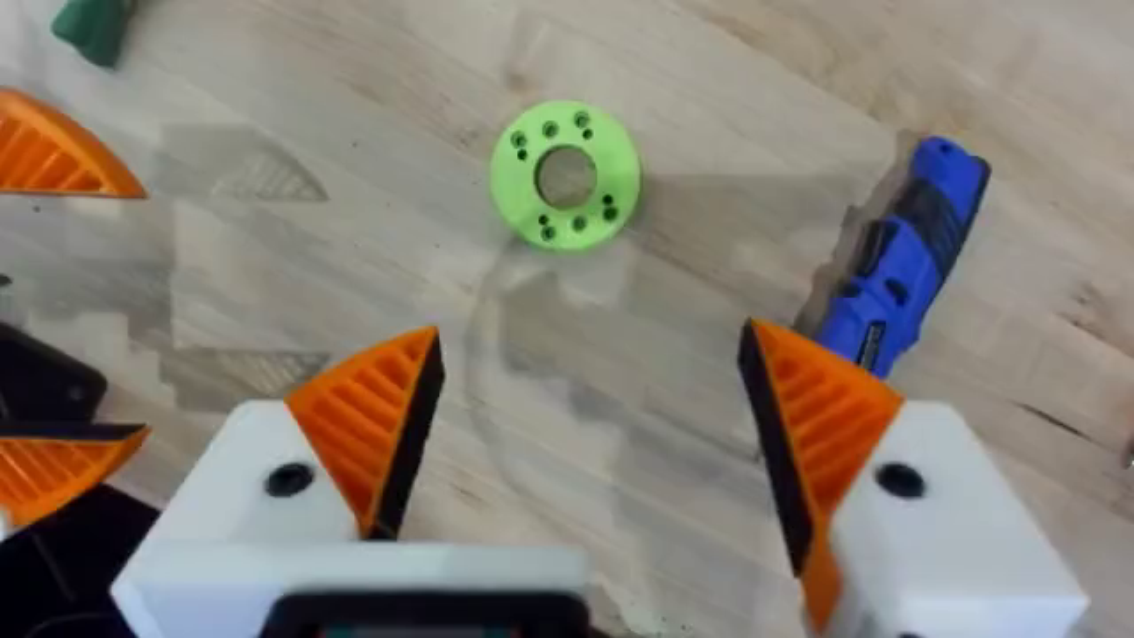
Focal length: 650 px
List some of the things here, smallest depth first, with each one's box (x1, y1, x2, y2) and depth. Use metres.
1. blue cordless screwdriver: [815, 136, 990, 377], 0.370 m
2. lime green ring: [491, 101, 641, 252], 0.380 m

